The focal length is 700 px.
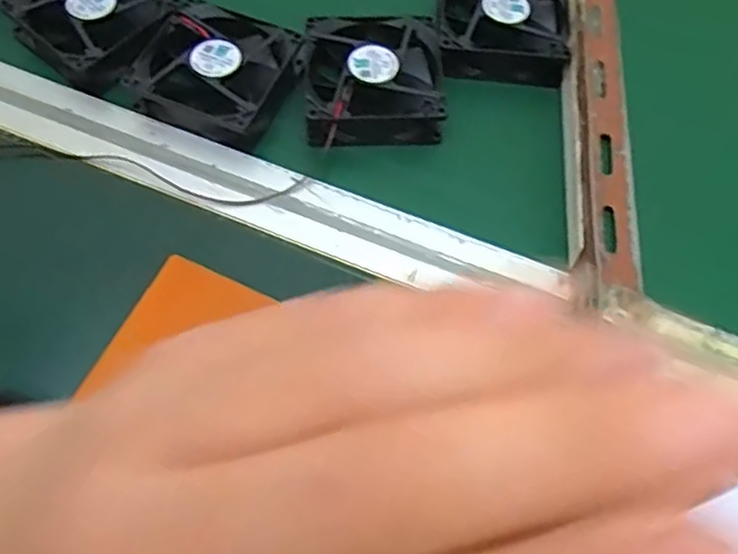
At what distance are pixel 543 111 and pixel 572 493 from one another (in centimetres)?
37.3

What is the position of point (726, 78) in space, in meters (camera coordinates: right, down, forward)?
(0.261, -0.145, 0.515)

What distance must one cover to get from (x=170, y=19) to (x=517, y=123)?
0.216 metres

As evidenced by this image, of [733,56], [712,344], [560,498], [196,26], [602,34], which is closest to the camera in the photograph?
[560,498]

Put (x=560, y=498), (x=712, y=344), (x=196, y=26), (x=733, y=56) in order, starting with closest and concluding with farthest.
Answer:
1. (x=560, y=498)
2. (x=712, y=344)
3. (x=196, y=26)
4. (x=733, y=56)

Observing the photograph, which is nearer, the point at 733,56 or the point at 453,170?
the point at 453,170

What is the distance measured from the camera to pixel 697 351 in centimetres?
35.2

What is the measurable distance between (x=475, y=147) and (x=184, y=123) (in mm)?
171

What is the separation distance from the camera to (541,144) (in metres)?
0.422

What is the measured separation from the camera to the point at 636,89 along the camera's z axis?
531 mm

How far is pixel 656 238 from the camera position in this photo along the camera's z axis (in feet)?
1.795

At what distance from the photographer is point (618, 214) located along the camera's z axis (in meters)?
0.390

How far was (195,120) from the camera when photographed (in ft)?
1.287

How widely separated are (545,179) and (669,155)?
0.551ft

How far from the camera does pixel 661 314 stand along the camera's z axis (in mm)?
363

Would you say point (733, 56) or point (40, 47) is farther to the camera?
point (733, 56)

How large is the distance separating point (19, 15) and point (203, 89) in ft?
0.400

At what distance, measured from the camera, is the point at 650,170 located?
21.22 inches

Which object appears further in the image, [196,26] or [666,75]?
[666,75]

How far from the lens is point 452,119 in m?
0.417

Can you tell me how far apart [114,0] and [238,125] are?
0.411 ft

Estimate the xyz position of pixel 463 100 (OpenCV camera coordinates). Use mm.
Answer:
(57, -107, 422)

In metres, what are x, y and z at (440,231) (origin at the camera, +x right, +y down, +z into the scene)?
(0.039, -0.025, 0.380)
